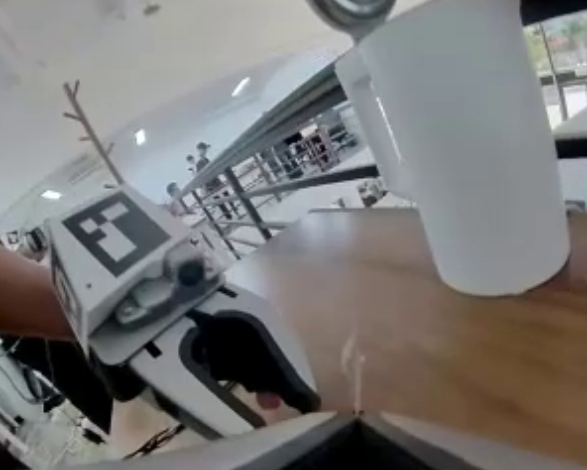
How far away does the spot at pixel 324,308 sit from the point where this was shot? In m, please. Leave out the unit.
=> 0.37
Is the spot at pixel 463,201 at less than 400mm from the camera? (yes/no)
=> yes
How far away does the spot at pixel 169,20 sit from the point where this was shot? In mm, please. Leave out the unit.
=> 3910
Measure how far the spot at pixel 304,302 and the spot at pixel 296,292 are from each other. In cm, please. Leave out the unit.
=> 4
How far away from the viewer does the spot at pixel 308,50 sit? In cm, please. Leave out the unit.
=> 499
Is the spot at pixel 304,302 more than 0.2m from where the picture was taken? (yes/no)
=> yes
